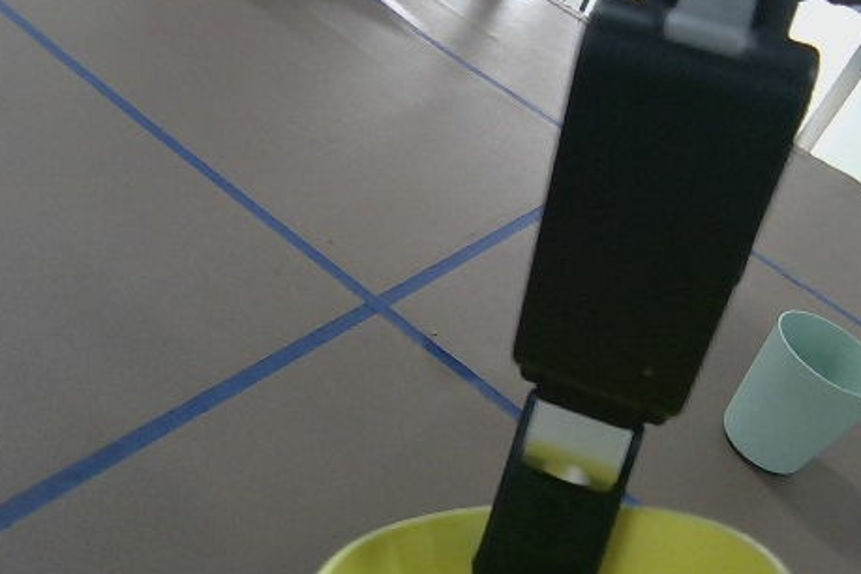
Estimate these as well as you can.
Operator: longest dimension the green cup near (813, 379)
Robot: roughly 10.2 centimeters
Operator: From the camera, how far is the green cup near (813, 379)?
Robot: roughly 50.6 centimeters
